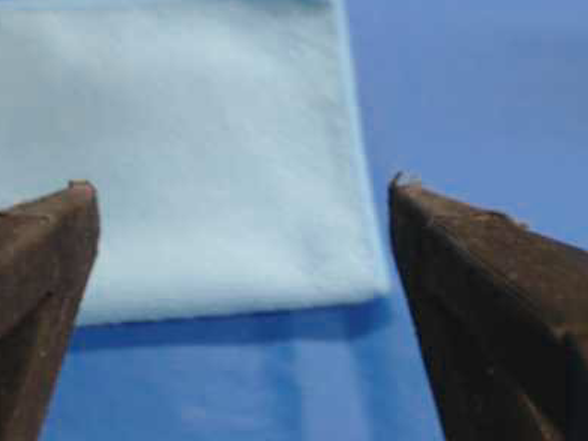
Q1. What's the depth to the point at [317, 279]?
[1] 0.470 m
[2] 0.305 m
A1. [2] 0.305 m

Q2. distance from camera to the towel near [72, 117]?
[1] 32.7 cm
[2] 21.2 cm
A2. [1] 32.7 cm

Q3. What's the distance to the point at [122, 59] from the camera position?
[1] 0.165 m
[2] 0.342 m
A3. [2] 0.342 m

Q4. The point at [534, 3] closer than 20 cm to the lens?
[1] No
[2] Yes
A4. [1] No

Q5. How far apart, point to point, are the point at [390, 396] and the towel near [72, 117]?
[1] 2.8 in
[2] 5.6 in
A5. [2] 5.6 in

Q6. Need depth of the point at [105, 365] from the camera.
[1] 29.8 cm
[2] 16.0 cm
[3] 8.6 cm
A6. [1] 29.8 cm

